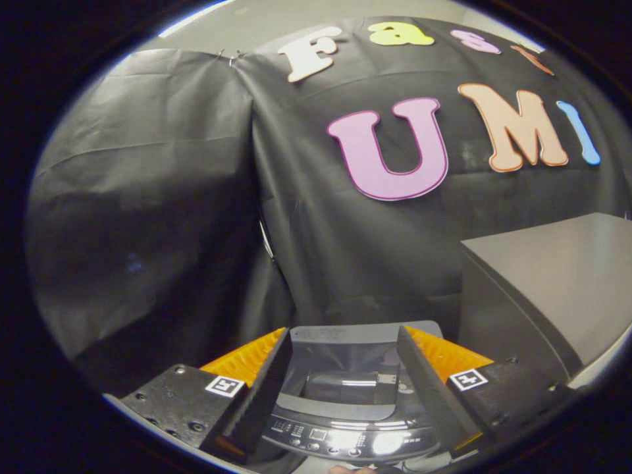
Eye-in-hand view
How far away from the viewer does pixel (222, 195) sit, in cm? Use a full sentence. Along the camera's viewing axis, pixel (222, 195) is 30.9 centimeters out.
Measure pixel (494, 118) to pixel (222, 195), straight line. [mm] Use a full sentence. The vector from pixel (494, 118) to pixel (222, 195) has a length of 416 millimeters.
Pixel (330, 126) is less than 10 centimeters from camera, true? nope
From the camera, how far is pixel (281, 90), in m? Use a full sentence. Relative to the camera, pixel (281, 90) sits at a depth of 0.278 meters.
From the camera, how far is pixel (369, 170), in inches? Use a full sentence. From the viewpoint of this photo, pixel (369, 170) is 10.7 inches away.
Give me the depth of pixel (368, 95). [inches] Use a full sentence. Pixel (368, 95) has a depth from the camera of 9.3 inches.
